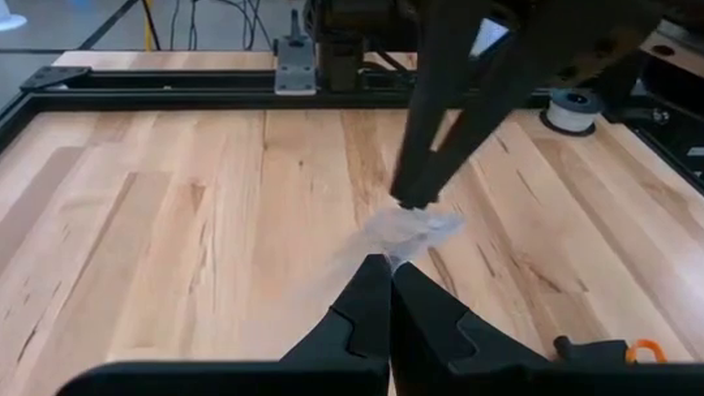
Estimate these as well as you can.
* **Euclidean distance point x=689, y=28 to point x=537, y=291 (centimeters):** 24.7
* **estimated depth of point x=498, y=336 (centimeters):** 6.5
* **point x=537, y=291 depth from viewpoint (centimeters):** 33.6
* **additional distance point x=22, y=138 beyond point x=151, y=248 (centimeters):** 11.3
* **camera-to-point x=674, y=331 distance (centimeters):** 31.3
* **distance between point x=674, y=331 and point x=151, y=248 (centimeters):** 41.5
* **depth at point x=481, y=90 (centimeters):** 13.5
* **distance point x=481, y=90 to point x=22, y=138 (centimeters):** 52.5
